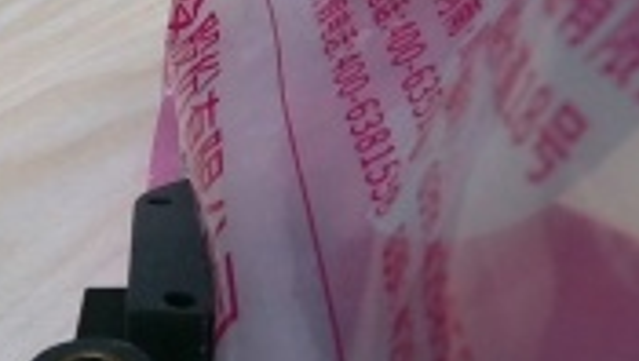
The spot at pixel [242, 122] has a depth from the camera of 10.1 centimeters.
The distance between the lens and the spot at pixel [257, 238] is 9.1 centimeters.
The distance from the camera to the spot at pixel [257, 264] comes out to 9.0 centimeters.
